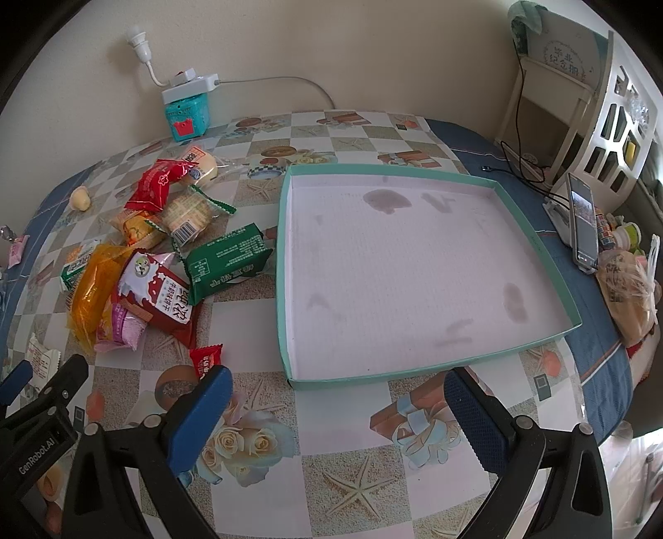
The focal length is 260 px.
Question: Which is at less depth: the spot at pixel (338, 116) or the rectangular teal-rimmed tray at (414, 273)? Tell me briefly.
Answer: The rectangular teal-rimmed tray at (414, 273), I think.

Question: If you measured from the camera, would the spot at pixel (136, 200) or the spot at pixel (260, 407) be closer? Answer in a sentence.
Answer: Pretty sure it's the spot at pixel (260, 407).

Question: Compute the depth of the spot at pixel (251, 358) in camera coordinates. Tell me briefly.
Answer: Roughly 177 millimetres.

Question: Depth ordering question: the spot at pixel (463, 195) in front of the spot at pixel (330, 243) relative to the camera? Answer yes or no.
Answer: no

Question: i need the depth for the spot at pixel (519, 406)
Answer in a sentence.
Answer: That's 159 millimetres.

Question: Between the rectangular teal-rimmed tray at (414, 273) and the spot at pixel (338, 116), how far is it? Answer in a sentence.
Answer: It's about 398 millimetres.

